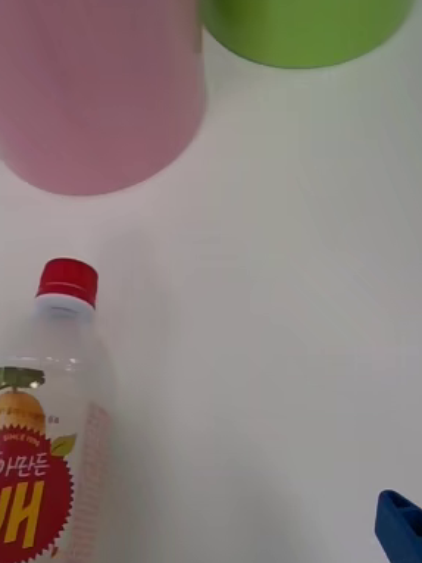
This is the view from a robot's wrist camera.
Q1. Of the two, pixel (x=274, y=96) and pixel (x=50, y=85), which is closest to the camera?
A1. Pixel (x=50, y=85) is nearer.

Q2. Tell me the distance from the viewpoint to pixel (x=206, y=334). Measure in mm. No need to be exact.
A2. That's 322 mm.

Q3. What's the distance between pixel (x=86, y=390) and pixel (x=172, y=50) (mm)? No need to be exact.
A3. My estimate is 185 mm.

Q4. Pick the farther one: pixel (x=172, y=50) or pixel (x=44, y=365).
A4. Pixel (x=172, y=50), by depth.

